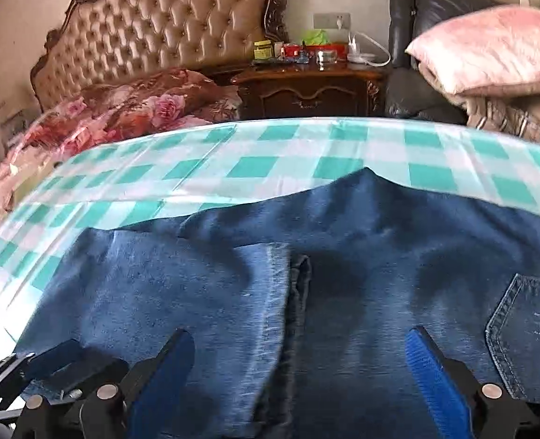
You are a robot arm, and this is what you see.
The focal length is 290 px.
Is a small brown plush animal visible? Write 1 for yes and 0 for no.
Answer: 0
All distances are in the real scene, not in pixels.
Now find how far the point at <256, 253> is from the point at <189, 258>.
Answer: 60 mm.
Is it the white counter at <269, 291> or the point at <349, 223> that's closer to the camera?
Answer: No white counter in this image.
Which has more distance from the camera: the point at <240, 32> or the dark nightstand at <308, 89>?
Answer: The point at <240, 32>.
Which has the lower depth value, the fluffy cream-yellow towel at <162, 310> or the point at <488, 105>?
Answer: Not in view.
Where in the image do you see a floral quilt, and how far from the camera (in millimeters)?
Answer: <126, 112>, 938 mm
